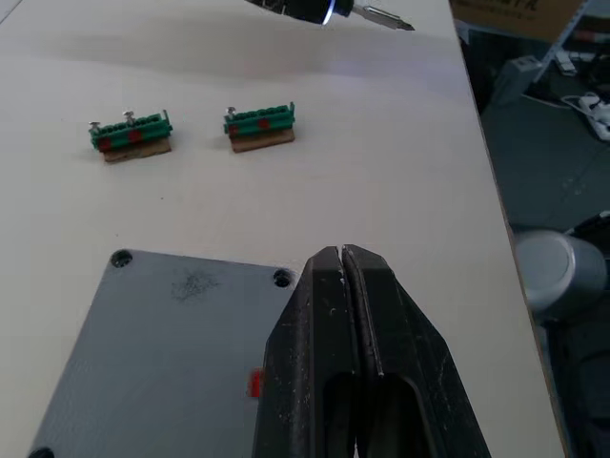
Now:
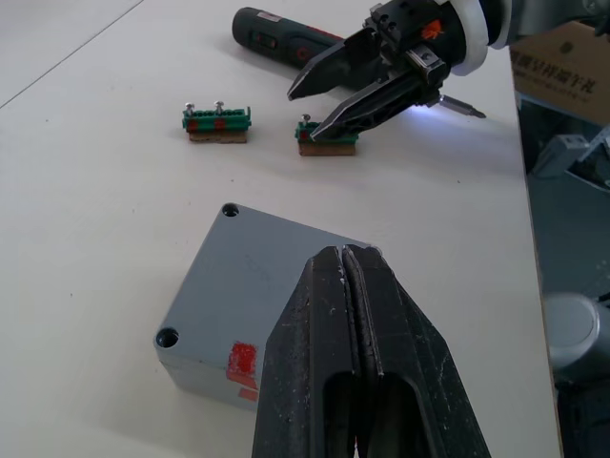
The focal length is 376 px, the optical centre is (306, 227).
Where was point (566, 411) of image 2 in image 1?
[555, 350]
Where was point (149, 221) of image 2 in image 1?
[74, 268]
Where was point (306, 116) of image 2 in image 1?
[231, 109]
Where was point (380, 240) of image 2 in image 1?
[336, 232]
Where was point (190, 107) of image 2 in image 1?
[95, 124]
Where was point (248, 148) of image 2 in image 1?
[174, 156]
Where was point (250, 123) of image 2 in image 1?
[170, 128]
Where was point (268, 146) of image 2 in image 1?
[196, 149]
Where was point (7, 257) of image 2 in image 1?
out of view
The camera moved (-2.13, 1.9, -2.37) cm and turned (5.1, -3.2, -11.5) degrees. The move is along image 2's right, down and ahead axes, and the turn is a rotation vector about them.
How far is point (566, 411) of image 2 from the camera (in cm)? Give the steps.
In image 1: (555, 350)
Lens distortion: small
Corrected for the turn = (555, 350) rotated by (-5.1, 3.2, 11.5) degrees = (562, 448)
Shift in y = 448 − 411 = 37 px
Pixels from centre = 448 − 227 = 221 px
Depth = (focal length × move down − pixels from centre × move ahead) ÷ shift = (376 × 1.9 − 221 × (-2.37)) ÷ 37 = (714.4 − (-523.77)) ÷ 37 = 1238.17 ÷ 37 = 33.5 cm
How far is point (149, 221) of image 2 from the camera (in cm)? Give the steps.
In image 1: (74, 268)
Lens distortion: small
Corrected for the turn = (74, 268) rotated by (-5.1, 3.2, 11.5) degrees = (94, 256)
Shift in x = 94 − 149 = -55 px
Pixels from centre = 94 − 306 = -212 px
Depth = (focal length × move right − pixels from centre × move ahead) ÷ shift = (376 × (-2.13) − (-212) × (-2.37)) ÷ (-55) = (-800.88 − 502.44) ÷ (-55) = -1303.32 ÷ (-55) = 23.7 cm
